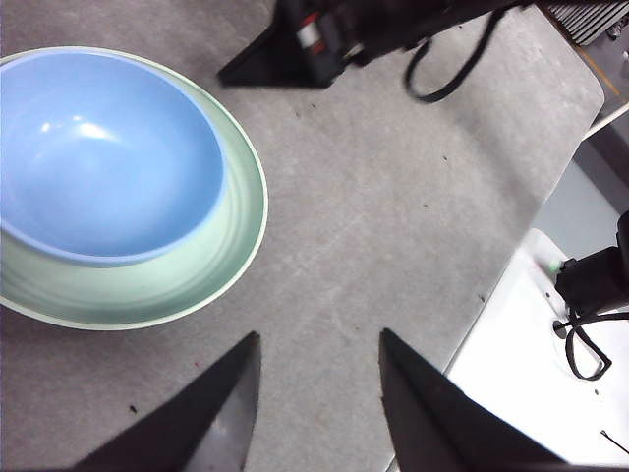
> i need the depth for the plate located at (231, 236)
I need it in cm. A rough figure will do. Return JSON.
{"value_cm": 31}
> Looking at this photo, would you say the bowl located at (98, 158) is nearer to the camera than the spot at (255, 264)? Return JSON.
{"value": true}
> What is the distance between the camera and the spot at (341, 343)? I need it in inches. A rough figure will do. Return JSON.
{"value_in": 14}
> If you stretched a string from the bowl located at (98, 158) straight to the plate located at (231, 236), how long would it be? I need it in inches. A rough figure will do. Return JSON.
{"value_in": 4}
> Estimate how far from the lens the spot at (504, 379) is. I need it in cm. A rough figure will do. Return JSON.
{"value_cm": 41}
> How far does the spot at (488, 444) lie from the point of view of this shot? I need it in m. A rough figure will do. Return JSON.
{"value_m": 0.07}
